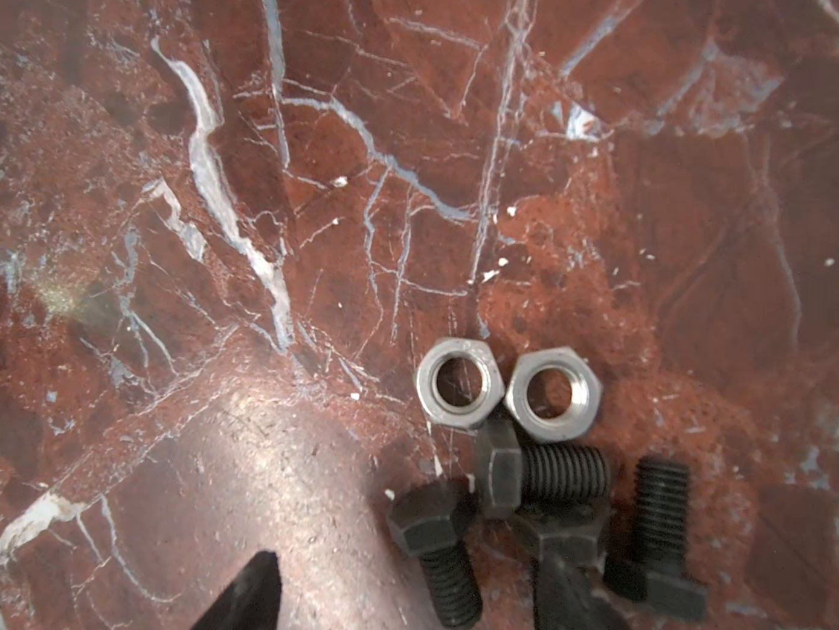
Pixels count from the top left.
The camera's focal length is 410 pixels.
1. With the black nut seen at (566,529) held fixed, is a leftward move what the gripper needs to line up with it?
No
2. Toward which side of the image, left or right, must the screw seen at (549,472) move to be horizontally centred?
Left
